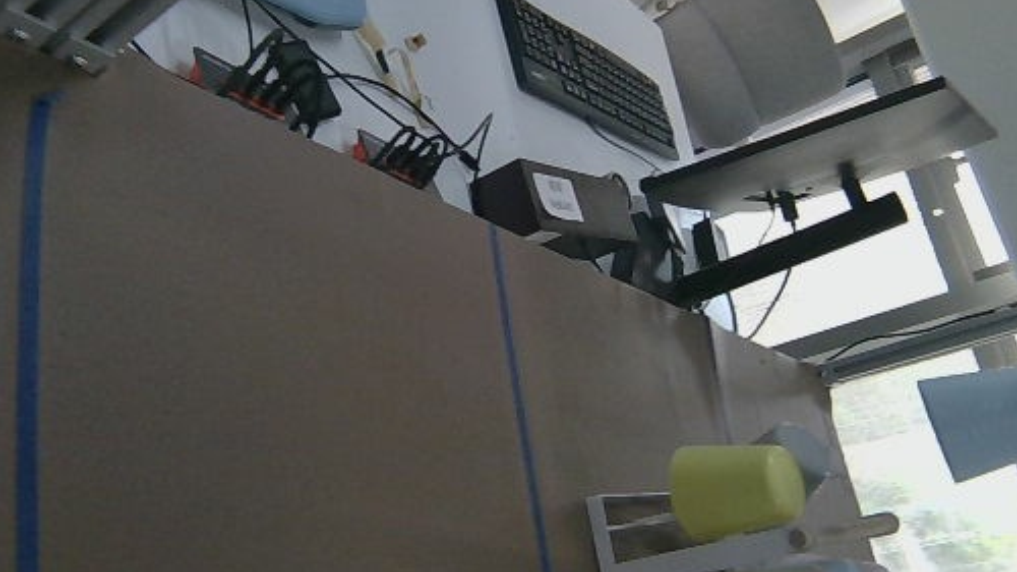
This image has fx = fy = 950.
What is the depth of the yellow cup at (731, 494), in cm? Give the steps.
Real size ≈ 10.0 cm
Edge pixels: (672, 494), (804, 494)
Size in the image = 804 - 672 = 132 px
Depth = focal length · real size / size in the image = 950 · 10.0 / 132 = 72.0 cm
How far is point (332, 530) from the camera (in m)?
0.56
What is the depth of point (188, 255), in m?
0.54
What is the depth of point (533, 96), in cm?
121.4
